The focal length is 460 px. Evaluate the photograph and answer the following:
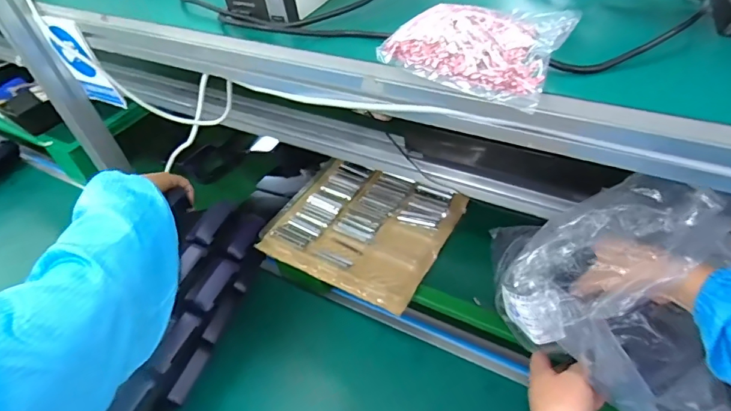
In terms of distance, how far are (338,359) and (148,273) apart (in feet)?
0.993

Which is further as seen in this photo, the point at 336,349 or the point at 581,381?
the point at 336,349

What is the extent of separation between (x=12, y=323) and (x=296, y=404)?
36.4 centimetres

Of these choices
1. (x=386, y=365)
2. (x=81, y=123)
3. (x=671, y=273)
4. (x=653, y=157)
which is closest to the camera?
(x=653, y=157)

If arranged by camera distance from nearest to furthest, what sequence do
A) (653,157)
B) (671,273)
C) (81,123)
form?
1. (653,157)
2. (671,273)
3. (81,123)

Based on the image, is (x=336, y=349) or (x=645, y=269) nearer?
(x=645, y=269)

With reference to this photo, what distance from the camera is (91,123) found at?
82.2cm

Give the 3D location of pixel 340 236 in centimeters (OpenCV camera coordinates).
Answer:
(-3.6, 4.6, 69.2)

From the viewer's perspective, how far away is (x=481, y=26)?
38.8 centimetres

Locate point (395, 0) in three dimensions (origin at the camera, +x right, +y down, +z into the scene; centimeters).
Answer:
(4.6, -31.0, 67.6)

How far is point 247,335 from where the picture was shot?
0.699 metres

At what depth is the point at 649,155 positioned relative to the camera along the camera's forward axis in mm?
348

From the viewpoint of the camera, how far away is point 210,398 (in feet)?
2.097

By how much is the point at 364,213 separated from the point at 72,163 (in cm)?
68.0

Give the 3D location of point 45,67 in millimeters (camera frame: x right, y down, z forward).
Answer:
(-508, -221, 738)

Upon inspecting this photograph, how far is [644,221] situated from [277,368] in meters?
0.523

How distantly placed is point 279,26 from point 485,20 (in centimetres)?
23.4

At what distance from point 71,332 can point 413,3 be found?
58.8cm

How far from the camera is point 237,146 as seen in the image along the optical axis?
105.3 cm

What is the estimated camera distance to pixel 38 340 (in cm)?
42.2

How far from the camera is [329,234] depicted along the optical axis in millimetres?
699

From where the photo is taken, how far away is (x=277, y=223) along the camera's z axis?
73.1 centimetres

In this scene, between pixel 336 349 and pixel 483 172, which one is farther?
pixel 336 349
